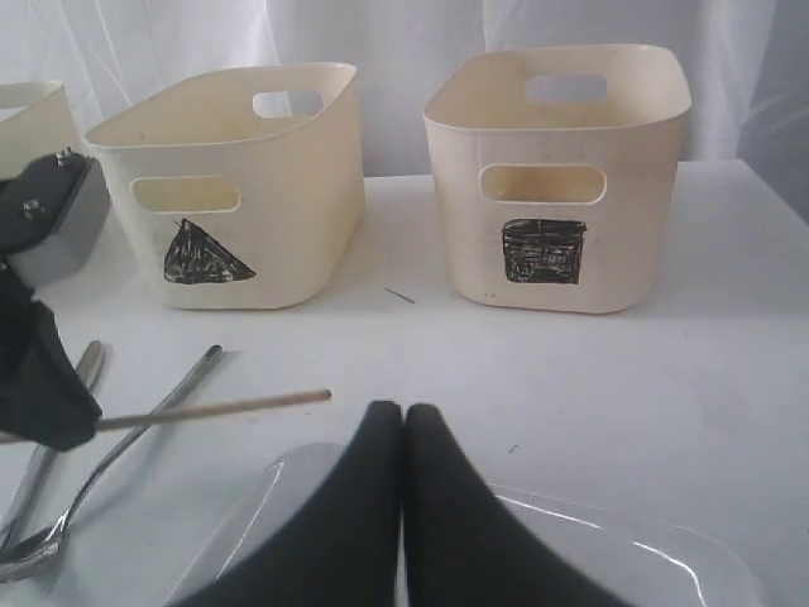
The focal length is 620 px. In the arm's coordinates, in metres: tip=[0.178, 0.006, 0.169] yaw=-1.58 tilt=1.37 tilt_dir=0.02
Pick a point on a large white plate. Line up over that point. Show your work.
Large white plate: at (607, 538)
Where the gripper would land: below the image
Offset right in the image ≈ 0.072 m
Offset up in the image ≈ 0.093 m
Image right, in the arm's axes = (cos(yaw), sin(yaw)) = (cos(-1.58), sin(-1.58)) = (-0.009, -1.000)
Image up, in the arm's axes = (-sin(yaw), cos(yaw)) = (1.000, -0.009)
Move = offset right · image right + offset up · image up = 0.072 · (-0.009, -1.000) + 0.093 · (1.000, -0.009) = (0.092, -0.073) m
New position = tip + move = (0.178, 0.006) + (0.092, -0.073) = (0.270, -0.067) m
Length of the move = √(0.092² + (-0.073)²) = 0.117 m
Lined up before moving (within 0.02 m)? 0.117 ≥ 0.02, so no
